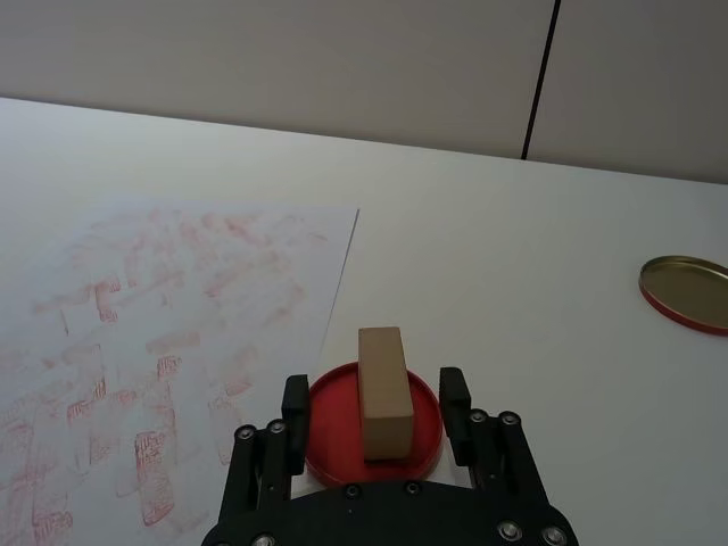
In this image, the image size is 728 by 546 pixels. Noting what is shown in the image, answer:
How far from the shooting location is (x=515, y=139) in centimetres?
43.5

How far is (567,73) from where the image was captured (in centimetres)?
39.0

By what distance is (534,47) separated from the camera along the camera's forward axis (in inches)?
15.14

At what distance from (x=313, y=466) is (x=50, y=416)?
127mm

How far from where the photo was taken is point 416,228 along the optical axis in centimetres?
32.1

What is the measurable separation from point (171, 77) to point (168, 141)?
0.084 metres

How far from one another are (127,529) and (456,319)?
0.178 m

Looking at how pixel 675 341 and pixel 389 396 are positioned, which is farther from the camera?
pixel 675 341

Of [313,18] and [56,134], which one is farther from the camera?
[56,134]

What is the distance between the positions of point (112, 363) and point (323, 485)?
130 millimetres

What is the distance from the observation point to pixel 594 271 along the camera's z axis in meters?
0.283

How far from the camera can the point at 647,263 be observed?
277 millimetres

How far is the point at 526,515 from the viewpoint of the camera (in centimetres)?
10.1

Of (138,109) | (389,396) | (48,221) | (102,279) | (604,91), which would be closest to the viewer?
(389,396)

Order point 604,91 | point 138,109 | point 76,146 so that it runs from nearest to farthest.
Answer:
1. point 604,91
2. point 76,146
3. point 138,109

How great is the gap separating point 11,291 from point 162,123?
28.9 cm

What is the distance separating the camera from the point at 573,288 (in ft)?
0.887

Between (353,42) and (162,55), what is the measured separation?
0.693 ft

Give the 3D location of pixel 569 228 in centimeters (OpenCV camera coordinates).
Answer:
(14.6, -3.2, 32.0)

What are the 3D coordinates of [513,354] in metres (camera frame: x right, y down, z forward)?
(0.076, 0.042, 0.231)

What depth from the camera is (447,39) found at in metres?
0.396

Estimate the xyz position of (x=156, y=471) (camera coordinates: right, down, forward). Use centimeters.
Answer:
(-8.6, 8.1, 18.1)

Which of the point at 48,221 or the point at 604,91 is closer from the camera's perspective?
the point at 48,221
